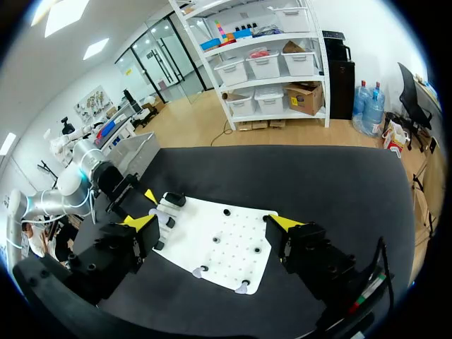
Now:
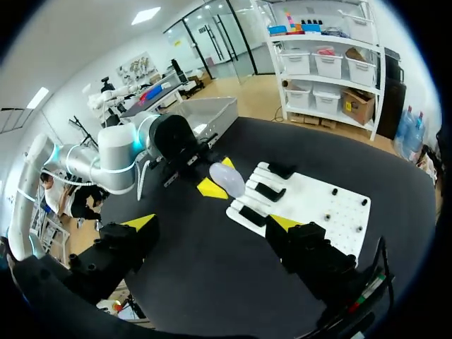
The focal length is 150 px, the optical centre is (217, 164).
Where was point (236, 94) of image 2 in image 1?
[188, 115]
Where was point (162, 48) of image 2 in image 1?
[115, 79]
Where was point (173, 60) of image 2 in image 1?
[125, 90]
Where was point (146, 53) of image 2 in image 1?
[100, 86]
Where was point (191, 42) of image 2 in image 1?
[140, 69]
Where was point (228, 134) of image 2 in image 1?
[149, 168]
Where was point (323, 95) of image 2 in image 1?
[265, 97]
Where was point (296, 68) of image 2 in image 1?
[233, 77]
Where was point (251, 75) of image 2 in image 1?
[201, 92]
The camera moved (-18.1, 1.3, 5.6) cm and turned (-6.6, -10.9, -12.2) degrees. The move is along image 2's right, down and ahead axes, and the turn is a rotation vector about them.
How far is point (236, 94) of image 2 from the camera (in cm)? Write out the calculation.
Same point in image 1: (188, 115)
Lens distortion: too large to triangulate
Depth ≈ 261.3 cm
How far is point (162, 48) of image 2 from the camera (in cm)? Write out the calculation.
Same point in image 1: (115, 79)
Lens distortion: too large to triangulate
Depth ≈ 330.9 cm
